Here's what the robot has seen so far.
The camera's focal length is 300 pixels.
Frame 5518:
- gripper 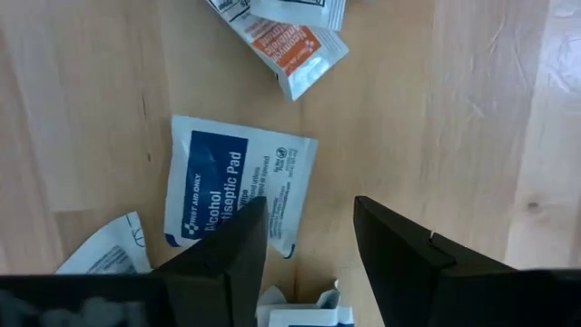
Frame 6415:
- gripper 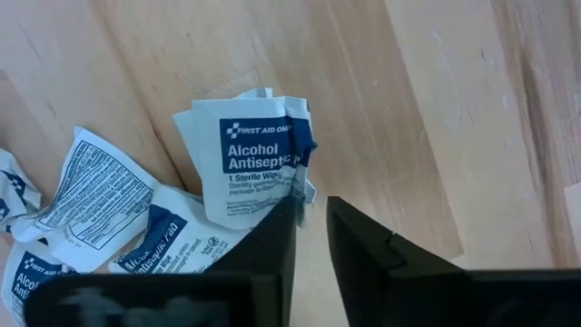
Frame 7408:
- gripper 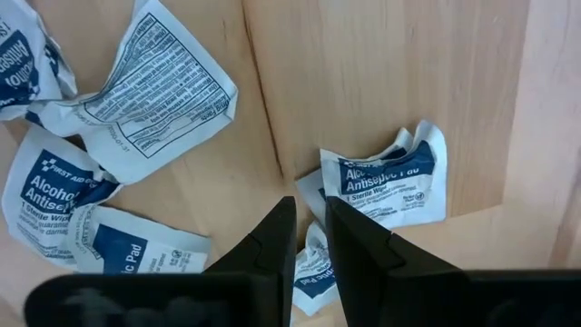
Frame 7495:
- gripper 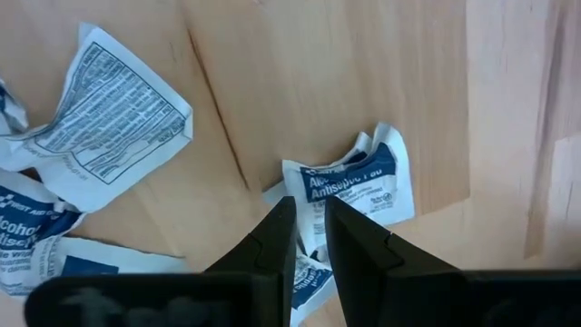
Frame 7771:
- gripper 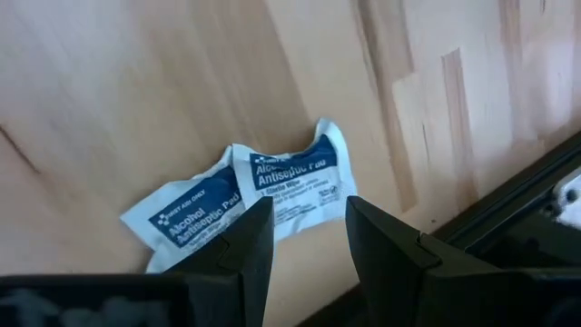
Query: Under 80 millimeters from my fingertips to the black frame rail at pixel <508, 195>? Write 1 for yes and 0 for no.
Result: 0
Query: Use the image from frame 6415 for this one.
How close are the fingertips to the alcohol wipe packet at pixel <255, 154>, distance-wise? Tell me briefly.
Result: About 33 millimeters from the alcohol wipe packet at pixel <255, 154>.
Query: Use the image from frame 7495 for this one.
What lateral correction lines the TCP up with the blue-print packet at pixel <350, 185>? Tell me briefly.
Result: 13 millimeters to the right, more or less.
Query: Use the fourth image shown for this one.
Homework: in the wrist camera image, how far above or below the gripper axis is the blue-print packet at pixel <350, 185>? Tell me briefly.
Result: Looks like 6 millimeters up.
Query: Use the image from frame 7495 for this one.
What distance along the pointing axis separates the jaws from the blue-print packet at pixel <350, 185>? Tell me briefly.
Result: Something like 9 millimeters.
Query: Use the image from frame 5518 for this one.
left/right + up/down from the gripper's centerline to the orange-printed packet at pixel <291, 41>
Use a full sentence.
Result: 10 millimeters to the left and 58 millimeters up should do it.
